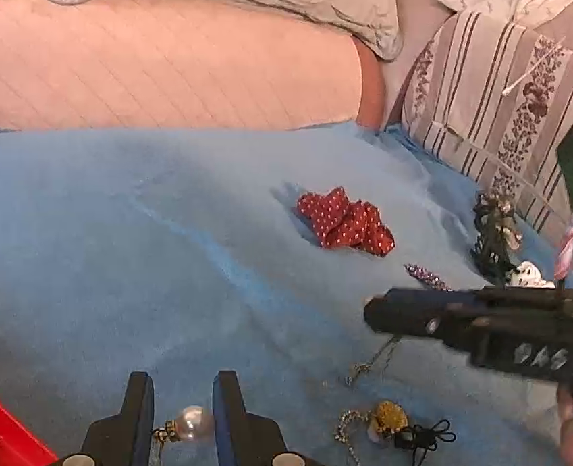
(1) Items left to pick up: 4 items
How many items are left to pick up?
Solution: There are 4 items left to pick up.
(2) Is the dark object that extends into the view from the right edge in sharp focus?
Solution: No, the dark object at the right edge appears blurred.
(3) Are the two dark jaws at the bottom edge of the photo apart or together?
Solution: Apart
(4) Work out whether the pearl pendant at <194, 423> or the blue cloth at <85, 230> is the more distant one.
Solution: the blue cloth
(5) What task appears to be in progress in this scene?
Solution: Small jewellery and accessories appear to be in the process of being picked up with a gripper.
